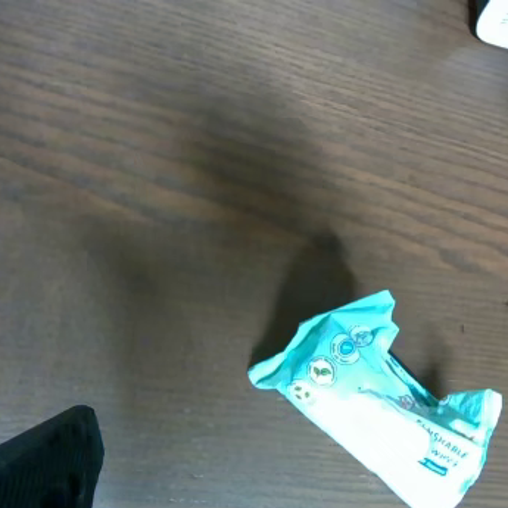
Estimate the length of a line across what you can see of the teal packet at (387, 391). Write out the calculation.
True size ≈ 10.6 cm
Edges: (302, 322), (481, 468)
Apparent size = sqrt((481 - 302)^2 + (468 - 322)^2) = 231 px
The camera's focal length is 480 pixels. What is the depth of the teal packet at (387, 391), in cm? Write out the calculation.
Distance from the camera = focal length * true size / apparent size = 480 * 10.6 / 231 = 22.0 cm
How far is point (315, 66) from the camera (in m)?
0.304
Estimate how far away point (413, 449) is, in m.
0.213
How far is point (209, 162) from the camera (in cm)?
26.4
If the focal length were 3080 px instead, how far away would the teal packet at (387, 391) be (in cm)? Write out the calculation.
Distance from the camera = focal length * true size / apparent size = 3080 * 10.6 / 231 = 141.3 cm
